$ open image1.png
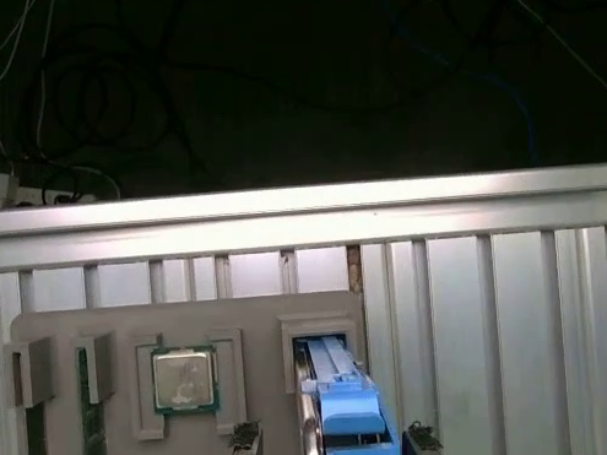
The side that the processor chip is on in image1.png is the left.
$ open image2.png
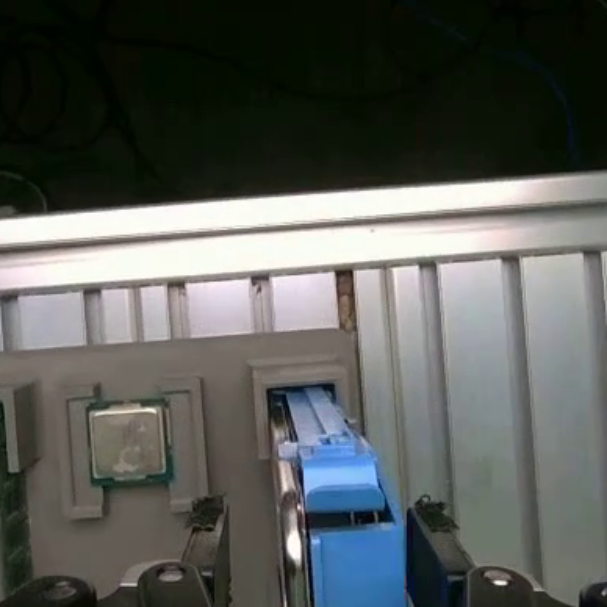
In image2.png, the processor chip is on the left.
